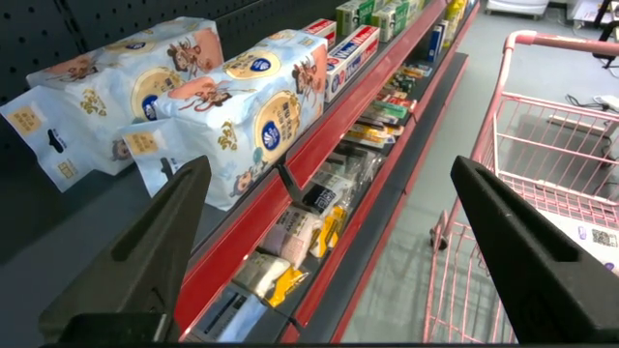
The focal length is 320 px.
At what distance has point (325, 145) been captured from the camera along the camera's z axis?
0.42 metres

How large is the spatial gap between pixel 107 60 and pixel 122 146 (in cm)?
9.1

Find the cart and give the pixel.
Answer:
[504,106]

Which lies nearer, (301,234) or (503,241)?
(503,241)

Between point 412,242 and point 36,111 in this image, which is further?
point 412,242

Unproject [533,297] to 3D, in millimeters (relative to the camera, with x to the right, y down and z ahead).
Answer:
(59, 30, 82)

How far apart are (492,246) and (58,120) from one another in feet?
1.25

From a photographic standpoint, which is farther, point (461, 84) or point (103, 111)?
point (461, 84)

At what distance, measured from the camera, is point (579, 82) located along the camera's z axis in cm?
227.0

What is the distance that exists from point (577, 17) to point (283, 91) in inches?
157.44

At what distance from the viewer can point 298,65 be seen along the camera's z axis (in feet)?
1.07

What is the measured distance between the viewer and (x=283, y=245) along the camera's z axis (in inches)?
28.16

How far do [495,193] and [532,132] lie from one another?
2116mm

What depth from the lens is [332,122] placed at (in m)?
0.44

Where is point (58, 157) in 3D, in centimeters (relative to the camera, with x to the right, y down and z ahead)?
(-25.8, -2.6, 32.8)

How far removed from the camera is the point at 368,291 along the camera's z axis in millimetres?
1192

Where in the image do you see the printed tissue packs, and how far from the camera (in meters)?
(250, 106), 0.279 meters

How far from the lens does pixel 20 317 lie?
24.5cm

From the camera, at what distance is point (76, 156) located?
342mm
